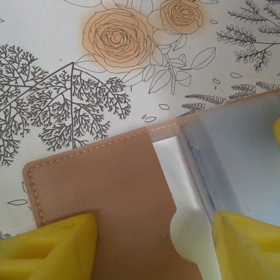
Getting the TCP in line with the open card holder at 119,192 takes 0.016m left and 0.005m up.
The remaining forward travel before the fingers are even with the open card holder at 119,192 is 0.014m.
